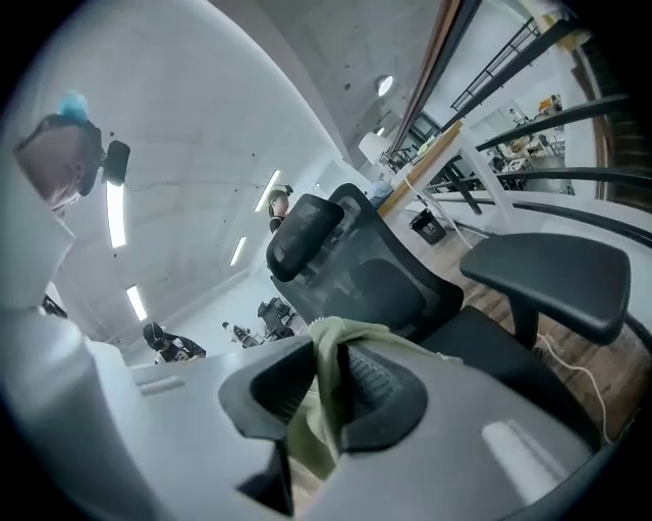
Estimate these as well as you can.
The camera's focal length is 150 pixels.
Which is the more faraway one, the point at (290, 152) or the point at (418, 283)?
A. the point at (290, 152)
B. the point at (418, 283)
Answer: A.
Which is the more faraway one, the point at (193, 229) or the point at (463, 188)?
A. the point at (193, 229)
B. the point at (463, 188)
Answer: A.
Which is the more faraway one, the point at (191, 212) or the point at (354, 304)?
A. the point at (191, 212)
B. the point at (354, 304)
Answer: A.
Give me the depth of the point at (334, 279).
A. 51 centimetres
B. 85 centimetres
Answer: A.
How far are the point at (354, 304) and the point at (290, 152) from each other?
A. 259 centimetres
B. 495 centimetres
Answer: B.
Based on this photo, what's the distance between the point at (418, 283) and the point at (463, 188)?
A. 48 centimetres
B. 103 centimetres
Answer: B.
